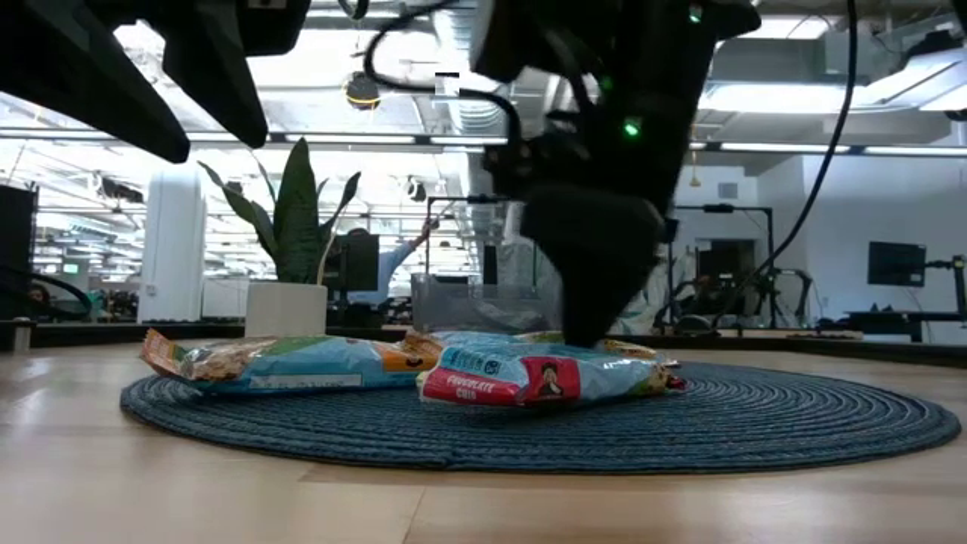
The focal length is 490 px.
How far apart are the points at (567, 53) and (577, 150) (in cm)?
4.9
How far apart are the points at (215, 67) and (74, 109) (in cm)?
4.8
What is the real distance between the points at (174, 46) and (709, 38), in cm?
25.0
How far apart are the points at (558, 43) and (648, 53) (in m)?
0.05
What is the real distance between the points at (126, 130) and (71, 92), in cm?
2.1
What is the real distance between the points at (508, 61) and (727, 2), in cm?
11.8
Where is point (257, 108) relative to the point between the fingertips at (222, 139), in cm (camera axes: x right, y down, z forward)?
0.8, -1.4, 0.9
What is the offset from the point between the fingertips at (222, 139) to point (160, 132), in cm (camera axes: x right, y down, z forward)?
-1.2, 0.2, -1.5
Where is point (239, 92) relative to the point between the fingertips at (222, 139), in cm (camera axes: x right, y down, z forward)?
0.3, -1.9, 0.7
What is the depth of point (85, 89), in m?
0.16
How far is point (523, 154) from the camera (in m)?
0.29
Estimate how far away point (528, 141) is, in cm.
26.6
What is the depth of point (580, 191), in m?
0.21
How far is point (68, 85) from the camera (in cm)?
16.3
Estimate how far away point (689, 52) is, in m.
0.25
